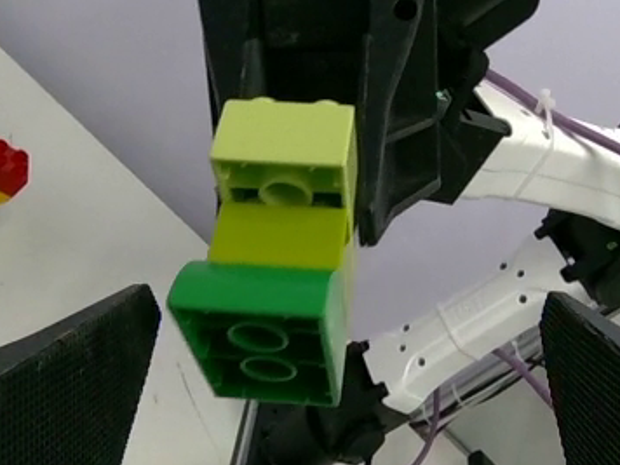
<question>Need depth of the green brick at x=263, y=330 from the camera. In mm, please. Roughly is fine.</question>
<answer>Roughly 152 mm</answer>
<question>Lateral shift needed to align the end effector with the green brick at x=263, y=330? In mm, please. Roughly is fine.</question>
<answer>Left 18 mm</answer>
